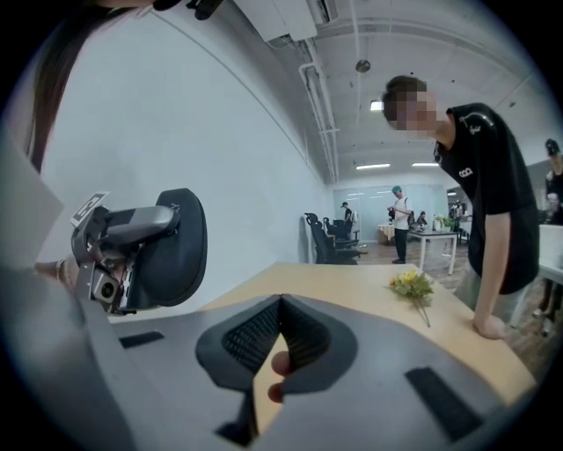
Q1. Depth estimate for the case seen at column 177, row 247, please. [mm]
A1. 113 millimetres

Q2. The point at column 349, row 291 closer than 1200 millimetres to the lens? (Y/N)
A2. Y

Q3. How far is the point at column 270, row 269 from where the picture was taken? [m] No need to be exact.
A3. 0.90 metres

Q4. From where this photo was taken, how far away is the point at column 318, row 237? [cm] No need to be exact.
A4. 162 centimetres

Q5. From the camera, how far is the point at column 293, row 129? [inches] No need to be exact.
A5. 70 inches

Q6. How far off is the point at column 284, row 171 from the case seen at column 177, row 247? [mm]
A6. 1389 millimetres

